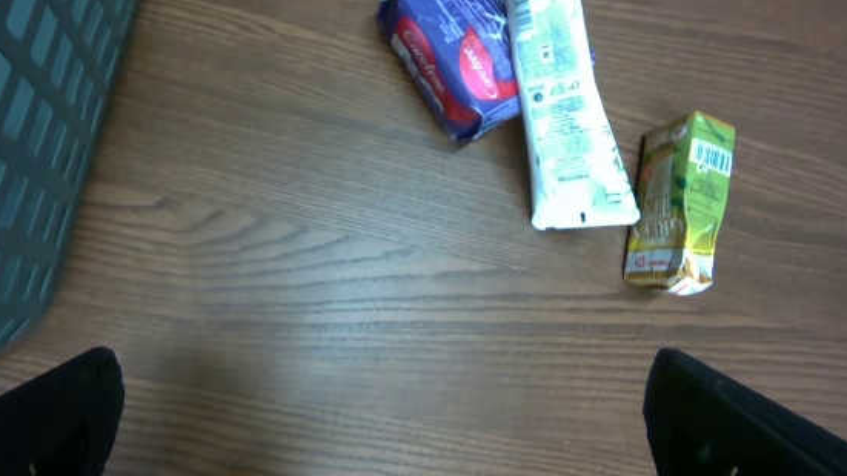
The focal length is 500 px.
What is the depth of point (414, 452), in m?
0.343
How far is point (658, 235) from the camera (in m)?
0.380
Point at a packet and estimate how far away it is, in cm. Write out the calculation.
Pixel: (686, 168)
Endpoints: (666, 289), (694, 113)
Size in the image = sqrt((694 - 666)^2 + (289 - 113)^2) = 178 px
Physical size: about 13.6 cm
Distance from the camera = focal length * physical size / size in the image = 500 * 13.6 / 178 = 38.2 cm
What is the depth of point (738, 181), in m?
0.441
